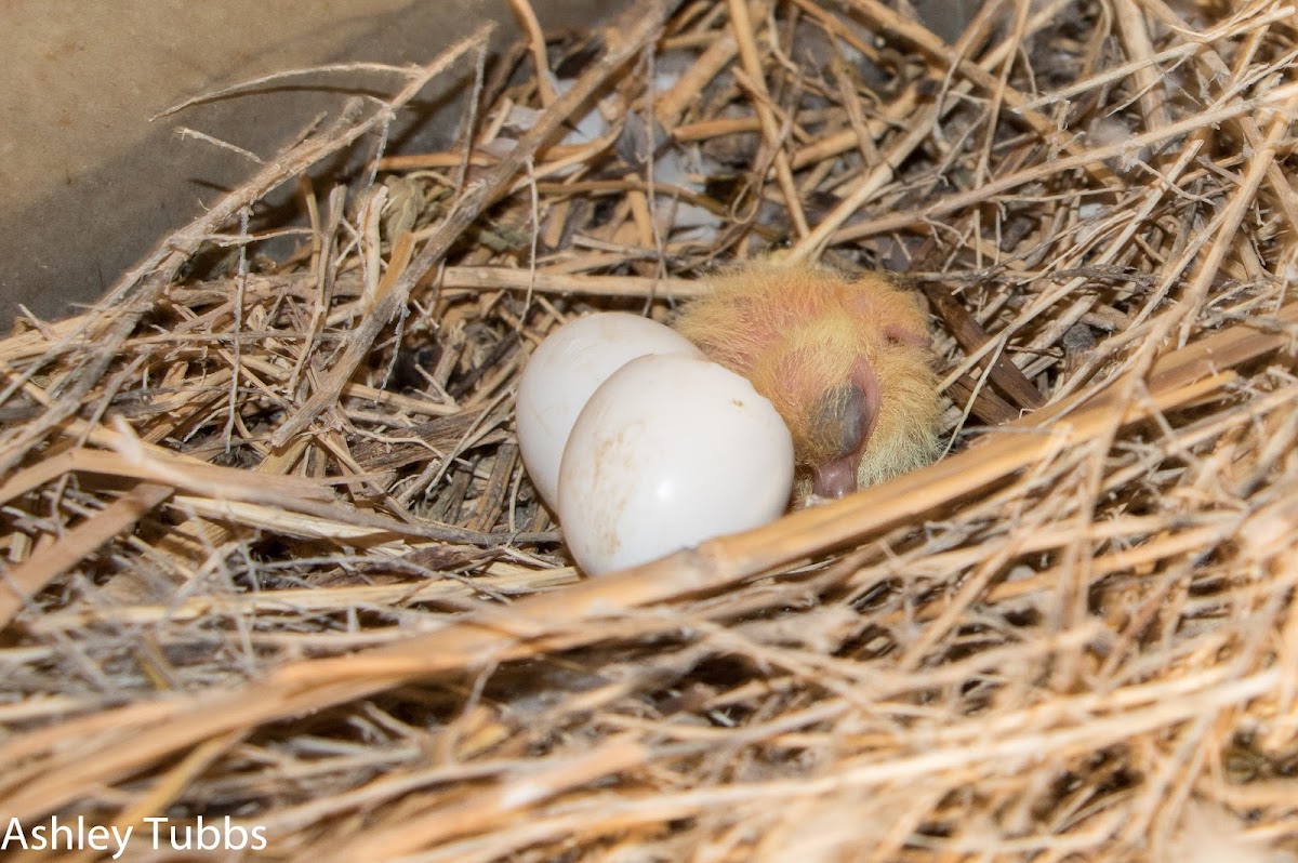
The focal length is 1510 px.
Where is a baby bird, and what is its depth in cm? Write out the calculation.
Pixel: (826, 366)
Edge pixels: (720, 273), (934, 454)
Apparent size = √((934 - 720)² + (454 - 273)²) = 280 px
Physical size ≈ 4.1 cm
Distance from the camera = focal length · physical size / apparent size = 1510 · 4.1 / 280 = 22.1 cm
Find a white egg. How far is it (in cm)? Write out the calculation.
Pixel: (669, 463)
Edge pixels: (559, 518), (775, 411)
Apparent size = √((775 - 559)² + (518 - 411)²) = 241 px
Physical size ≈ 3.0 cm
Distance from the camera = focal length · physical size / apparent size = 1510 · 3.0 / 241 = 18.8 cm
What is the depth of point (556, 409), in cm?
21.0
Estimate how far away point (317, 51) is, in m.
0.23
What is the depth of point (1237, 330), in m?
0.19
